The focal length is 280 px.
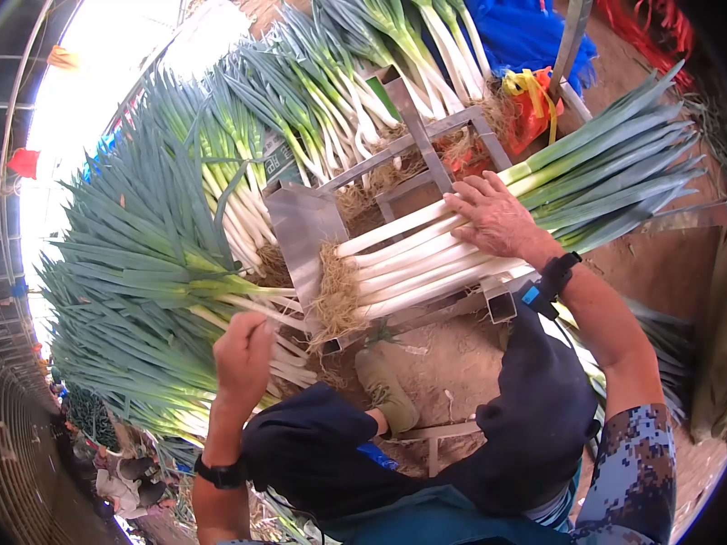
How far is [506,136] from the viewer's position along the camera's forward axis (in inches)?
19.71

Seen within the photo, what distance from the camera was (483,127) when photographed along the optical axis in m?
0.432

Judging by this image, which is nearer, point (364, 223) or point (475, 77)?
point (475, 77)

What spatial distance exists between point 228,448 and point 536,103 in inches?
32.43

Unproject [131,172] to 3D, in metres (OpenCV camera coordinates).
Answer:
(-0.697, -0.309, 0.588)

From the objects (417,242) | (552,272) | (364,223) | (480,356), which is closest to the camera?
(552,272)

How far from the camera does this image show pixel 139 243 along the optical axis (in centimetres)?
56.8

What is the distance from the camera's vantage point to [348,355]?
755mm

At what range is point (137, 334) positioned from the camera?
1.968 ft

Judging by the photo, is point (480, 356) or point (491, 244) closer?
point (491, 244)

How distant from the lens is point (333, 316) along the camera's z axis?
1.419 ft

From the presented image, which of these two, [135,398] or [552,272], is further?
[135,398]

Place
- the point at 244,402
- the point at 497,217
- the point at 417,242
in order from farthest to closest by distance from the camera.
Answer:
the point at 417,242 > the point at 497,217 > the point at 244,402

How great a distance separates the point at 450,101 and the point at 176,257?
784mm

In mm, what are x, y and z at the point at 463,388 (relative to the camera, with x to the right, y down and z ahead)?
(269, 304, 661)

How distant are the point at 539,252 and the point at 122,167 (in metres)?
1.023

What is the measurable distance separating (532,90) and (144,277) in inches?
41.06

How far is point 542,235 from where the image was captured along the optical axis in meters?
0.337

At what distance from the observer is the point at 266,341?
12.10 inches

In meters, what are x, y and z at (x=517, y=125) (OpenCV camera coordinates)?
(0.363, -0.338, 0.509)

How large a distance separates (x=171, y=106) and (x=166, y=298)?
0.665 m

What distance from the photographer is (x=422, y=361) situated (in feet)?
2.282

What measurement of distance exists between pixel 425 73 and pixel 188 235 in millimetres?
784
